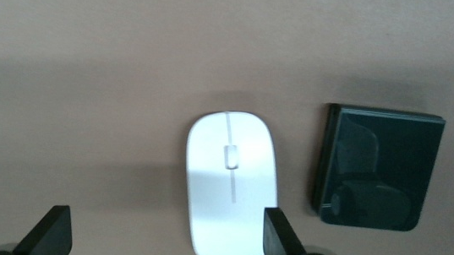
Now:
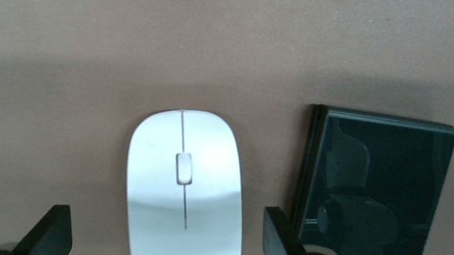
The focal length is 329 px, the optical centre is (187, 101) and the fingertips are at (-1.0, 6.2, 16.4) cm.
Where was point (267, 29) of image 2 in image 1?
[291, 46]
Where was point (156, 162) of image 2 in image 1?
[209, 152]
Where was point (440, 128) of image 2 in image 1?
[431, 119]
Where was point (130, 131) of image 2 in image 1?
[186, 127]
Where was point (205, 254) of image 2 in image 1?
[248, 221]
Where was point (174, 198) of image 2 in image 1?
[224, 179]
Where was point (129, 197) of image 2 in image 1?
[189, 177]
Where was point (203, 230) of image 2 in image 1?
[246, 203]
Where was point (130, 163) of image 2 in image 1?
[189, 153]
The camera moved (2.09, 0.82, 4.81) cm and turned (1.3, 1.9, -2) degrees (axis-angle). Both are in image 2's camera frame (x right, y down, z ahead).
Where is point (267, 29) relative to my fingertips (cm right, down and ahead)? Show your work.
In image 1: (291, 46)
Lens distortion: small
With the camera's turn undone = (291, 46) rotated by (-1.3, -1.9, 2) degrees = (280, 58)
Disparity in y = 58 - 29 = 29 px
Pixels from centre = 58 - 101 = -43 px
Depth = (focal length * move down - pixels from centre * move ahead) / disparity = (329 * 0.82 - (-43) * 4.81) / 29 = (269.78 - (-206.83)) / 29 = 476.61 / 29 = 16.4 cm
Right of the camera = (x - centre x) * depth / focal length = (267 - 187) * 16.4 / 329 = 4.0 cm
Down from the camera = (y - centre y) * depth / focal length = (29 - 101) * 16.4 / 329 = -3.6 cm
From the fingertips = (right, down, depth) - fingertips = (4.0, -3.6, 16.4) - (-1.0, 6.2, 16.4) = (5.0, -9.8, 0.0) cm
Would closing now pinch that exact spot? no
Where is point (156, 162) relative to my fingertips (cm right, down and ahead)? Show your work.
In image 1: (209, 152)
Lens distortion: small
With the camera's turn undone = (209, 152) rotated by (-1.3, -1.9, 2) degrees = (196, 160)
Disparity in x = 196 - 156 = 40 px
Pixels from centre = 196 - 187 = 9 px
Depth = (focal length * move right - pixels from centre * move ahead) / disparity = (329 * 2.09 - 9 * 4.81) / 40 = (687.61 - 43.29) / 40 = 644.32 / 40 = 16.1 cm
Right of the camera = (x - centre x) * depth / focal length = (156 - 187) * 16.1 / 329 = -1.5 cm
Down from the camera = (y - centre y) * depth / focal length = (162 - 101) * 16.1 / 329 = 3.0 cm
From the fingertips = (right, down, depth) - fingertips = (-1.5, 3.0, 16.1) - (-1.0, 6.2, 16.4) = (-0.5, -3.2, -0.3) cm
Would closing now pinch that exact spot? no
